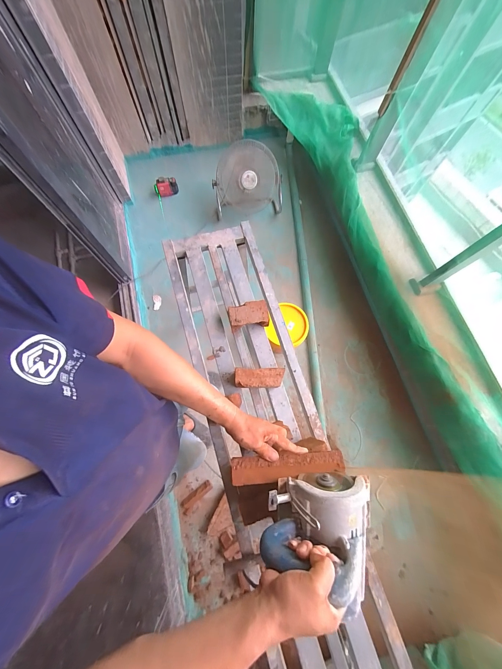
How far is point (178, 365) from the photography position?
418 millimetres

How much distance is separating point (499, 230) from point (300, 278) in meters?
0.95

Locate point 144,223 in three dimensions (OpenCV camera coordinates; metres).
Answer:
(-0.734, -0.759, 1.687)

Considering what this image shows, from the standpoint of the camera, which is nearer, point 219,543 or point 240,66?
point 219,543

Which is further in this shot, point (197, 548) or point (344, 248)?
point (344, 248)

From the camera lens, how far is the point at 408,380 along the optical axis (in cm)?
141.0

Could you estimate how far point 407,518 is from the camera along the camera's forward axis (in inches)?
50.25

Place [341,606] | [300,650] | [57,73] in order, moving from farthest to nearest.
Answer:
[57,73] → [300,650] → [341,606]

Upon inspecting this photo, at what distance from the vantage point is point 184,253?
29.33 inches

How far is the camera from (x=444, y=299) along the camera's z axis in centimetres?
125.7

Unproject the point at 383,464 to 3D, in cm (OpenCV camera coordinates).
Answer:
(76.3, 75.3, 141.9)

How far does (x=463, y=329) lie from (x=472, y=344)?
0.247 ft

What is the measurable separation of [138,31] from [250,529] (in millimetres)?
1963

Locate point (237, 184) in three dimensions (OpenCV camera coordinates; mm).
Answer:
(-79, -879, 1440)

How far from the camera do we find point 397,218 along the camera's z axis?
4.577ft

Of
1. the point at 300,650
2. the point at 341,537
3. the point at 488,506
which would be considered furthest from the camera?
the point at 488,506

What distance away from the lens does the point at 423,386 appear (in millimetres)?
1329

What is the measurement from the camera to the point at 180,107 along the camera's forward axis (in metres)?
1.45

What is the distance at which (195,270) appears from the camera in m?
0.74

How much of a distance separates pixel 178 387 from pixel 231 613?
0.963 feet

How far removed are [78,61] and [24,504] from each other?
1.83 meters

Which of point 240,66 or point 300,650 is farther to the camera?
point 240,66

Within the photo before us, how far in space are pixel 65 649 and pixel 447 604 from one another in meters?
1.53
